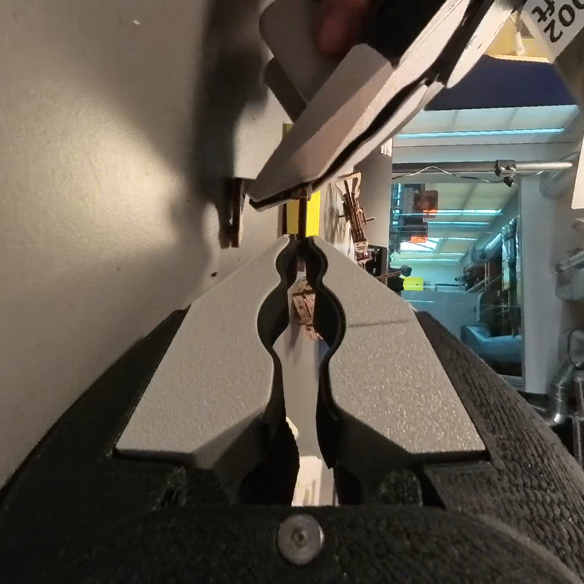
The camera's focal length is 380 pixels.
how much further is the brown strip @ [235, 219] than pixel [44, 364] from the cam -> About 74 millimetres further away.
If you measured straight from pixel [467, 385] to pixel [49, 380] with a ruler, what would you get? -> Estimated: 79 millimetres.
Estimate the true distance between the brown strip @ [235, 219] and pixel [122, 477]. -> About 100 millimetres.
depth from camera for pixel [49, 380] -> That's 73 millimetres.
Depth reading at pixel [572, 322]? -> 4564 millimetres, roughly.
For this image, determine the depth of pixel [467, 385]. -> 76 millimetres.
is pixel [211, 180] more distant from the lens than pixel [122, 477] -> Yep
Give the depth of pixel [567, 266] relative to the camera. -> Close to 4348 millimetres.
